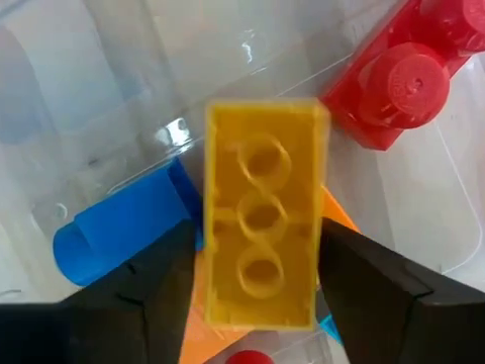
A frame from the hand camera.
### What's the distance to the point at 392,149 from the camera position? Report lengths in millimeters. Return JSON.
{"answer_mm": 149}

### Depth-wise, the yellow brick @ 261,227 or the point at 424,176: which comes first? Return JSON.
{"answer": "yellow brick @ 261,227"}

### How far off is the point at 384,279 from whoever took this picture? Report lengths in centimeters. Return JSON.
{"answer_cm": 7}

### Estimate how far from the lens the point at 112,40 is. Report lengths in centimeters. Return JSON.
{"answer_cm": 13}

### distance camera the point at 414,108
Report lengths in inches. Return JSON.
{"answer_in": 4}

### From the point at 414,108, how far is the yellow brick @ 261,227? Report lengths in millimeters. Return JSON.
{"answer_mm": 62}

